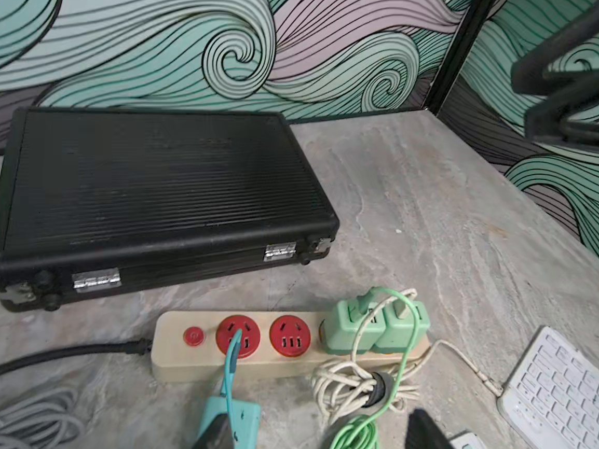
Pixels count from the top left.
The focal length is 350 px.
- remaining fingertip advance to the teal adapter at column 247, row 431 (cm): 10
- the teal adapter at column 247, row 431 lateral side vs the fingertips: left
